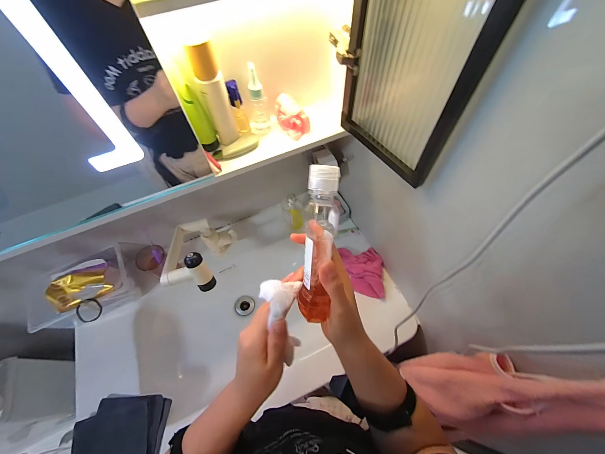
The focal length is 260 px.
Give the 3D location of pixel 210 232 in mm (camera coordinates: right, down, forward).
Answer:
(-239, 13, 674)

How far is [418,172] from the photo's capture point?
40.2 centimetres

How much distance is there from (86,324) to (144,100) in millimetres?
585

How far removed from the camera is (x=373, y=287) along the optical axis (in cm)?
67.6

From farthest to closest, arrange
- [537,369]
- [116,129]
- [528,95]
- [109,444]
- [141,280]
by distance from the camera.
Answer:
[141,280] > [109,444] > [537,369] > [116,129] > [528,95]

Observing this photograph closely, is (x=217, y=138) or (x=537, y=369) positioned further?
(x=217, y=138)

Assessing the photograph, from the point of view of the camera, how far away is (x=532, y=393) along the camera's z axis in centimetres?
33.2

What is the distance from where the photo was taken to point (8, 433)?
2.818ft

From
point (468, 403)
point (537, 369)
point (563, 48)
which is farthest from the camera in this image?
point (468, 403)

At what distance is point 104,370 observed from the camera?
0.637 m

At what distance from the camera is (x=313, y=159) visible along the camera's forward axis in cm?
71.3

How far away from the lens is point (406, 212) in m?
0.543

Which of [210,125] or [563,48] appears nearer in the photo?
[563,48]

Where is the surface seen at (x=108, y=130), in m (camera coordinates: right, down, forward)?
(-0.246, -0.122, 0.328)

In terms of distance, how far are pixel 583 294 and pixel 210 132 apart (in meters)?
0.552

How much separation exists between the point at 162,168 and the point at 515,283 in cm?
95.9

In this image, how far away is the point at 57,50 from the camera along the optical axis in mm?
254

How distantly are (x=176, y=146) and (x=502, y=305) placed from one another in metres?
0.883

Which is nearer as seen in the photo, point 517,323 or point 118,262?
point 517,323

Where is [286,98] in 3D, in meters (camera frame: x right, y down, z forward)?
(-0.031, -0.250, 0.505)

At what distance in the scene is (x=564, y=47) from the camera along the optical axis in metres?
0.216

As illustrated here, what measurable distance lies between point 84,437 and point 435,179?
2.751ft

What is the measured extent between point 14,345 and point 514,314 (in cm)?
140.8
